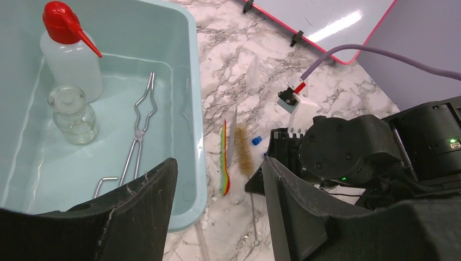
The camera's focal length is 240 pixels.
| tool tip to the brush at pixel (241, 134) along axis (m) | 0.203 |
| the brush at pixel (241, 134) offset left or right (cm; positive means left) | -2.5 |
